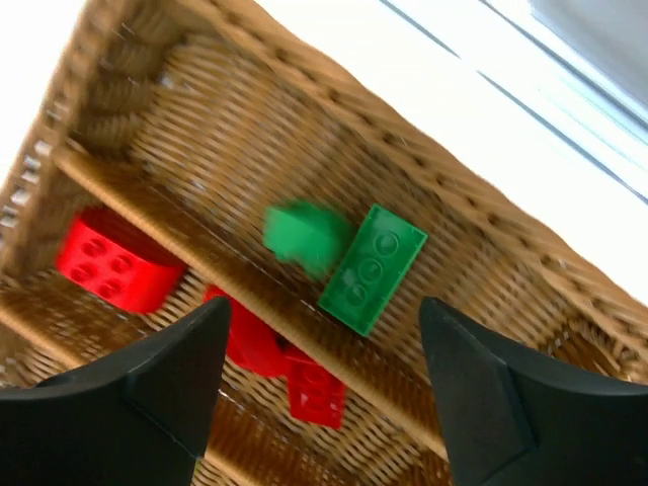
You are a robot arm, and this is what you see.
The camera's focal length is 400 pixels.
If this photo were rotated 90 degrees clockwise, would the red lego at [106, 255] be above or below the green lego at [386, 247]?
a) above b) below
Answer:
a
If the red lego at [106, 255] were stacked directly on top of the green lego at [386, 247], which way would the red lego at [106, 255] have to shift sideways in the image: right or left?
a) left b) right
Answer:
b
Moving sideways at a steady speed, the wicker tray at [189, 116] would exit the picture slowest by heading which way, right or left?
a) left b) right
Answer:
b
